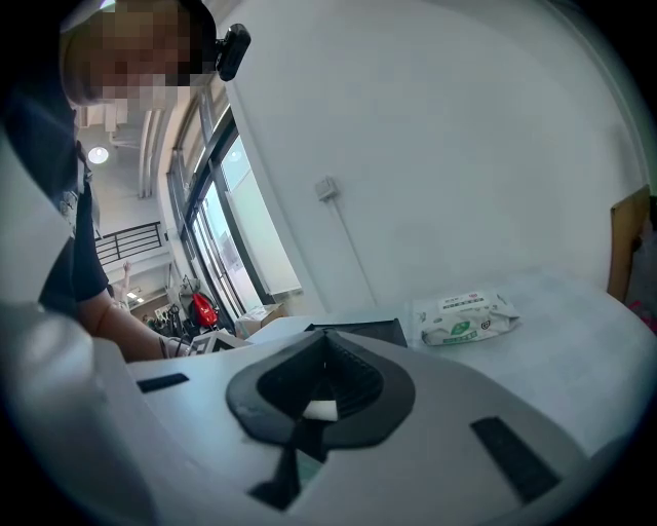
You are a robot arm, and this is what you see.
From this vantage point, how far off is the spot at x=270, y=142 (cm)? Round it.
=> 72 cm.
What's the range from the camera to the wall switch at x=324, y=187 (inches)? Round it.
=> 25 in.
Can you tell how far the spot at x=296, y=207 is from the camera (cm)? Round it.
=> 76 cm.
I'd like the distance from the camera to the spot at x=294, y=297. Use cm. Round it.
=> 161 cm.
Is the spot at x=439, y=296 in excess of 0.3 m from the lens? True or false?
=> True.
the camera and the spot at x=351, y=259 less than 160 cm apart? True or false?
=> True.
